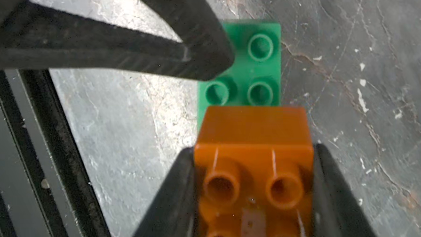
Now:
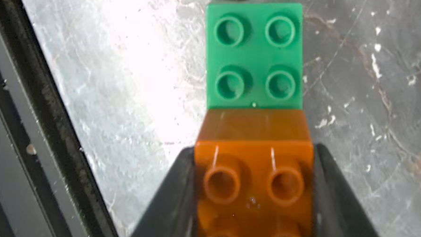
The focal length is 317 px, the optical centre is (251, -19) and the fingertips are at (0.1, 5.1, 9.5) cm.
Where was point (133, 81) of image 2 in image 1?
[137, 118]
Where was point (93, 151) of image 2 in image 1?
[101, 185]
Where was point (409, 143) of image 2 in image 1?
[399, 176]
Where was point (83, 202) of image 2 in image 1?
[91, 235]
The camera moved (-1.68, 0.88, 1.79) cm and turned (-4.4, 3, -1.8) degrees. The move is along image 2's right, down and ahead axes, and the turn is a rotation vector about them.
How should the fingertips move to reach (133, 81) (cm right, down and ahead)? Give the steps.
Match in image 1: (137, 118)
Lens distortion: small, but non-square pixels can throw off triangulation
Depth ≈ 18.0 cm
Right of the camera ≈ -6.7 cm
Down from the camera ≈ 5.3 cm
From the fingertips = (right, down, depth) − fingertips = (-6.7, 5.3, 18.0) − (0.1, 5.1, 9.5) = (-6.8, 0.2, 8.5) cm
Between the fingers? no
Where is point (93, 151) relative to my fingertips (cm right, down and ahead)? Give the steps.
Match in image 1: (101, 185)
Lens distortion: small, but non-square pixels can throw off triangulation
Depth ≈ 18.1 cm
Right of the camera ≈ -9.0 cm
Down from the camera ≈ 9.0 cm
From the fingertips = (right, down, depth) − fingertips = (-9.0, 9.0, 18.1) − (0.1, 5.1, 9.5) = (-9.1, 3.9, 8.6) cm
Between the fingers? no
